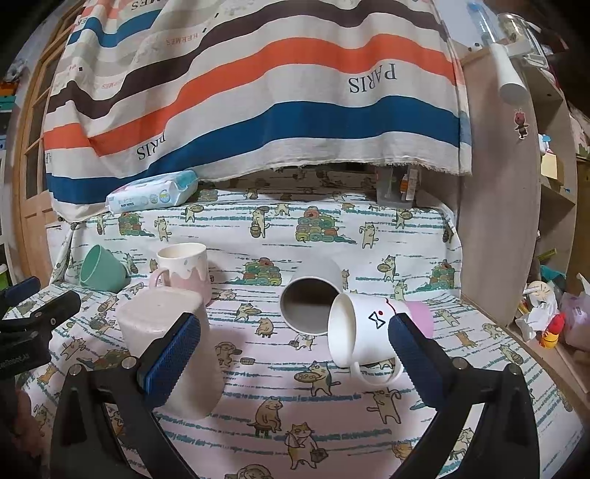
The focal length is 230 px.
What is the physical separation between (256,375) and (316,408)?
0.242ft

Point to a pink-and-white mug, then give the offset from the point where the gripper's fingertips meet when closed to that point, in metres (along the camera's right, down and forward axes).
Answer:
[184,271], offset (-0.156, -0.004, 0.164)

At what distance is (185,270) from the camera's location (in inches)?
11.55

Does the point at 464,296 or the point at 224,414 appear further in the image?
the point at 464,296

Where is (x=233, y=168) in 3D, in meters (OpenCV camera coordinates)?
(-0.122, -0.160, 0.422)

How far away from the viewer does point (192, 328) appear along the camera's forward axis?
3.97 inches

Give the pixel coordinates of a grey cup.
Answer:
(308, 295)

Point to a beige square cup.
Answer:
[163,329]

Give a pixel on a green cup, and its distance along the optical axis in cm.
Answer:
(101,271), 33.0 cm

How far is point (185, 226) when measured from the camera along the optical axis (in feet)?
1.262

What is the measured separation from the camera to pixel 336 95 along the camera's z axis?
0.336 meters

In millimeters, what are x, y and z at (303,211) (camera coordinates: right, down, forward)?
(15, -64, 386)

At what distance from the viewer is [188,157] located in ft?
1.406

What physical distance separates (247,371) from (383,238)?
0.325 m

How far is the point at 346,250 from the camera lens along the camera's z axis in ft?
1.334

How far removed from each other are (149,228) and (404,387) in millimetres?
492

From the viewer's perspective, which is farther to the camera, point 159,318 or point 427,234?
point 427,234

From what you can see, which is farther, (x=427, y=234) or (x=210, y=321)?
(x=427, y=234)

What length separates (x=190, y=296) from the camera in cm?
16.4

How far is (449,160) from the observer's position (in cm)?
31.1

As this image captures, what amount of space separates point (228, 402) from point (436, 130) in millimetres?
471
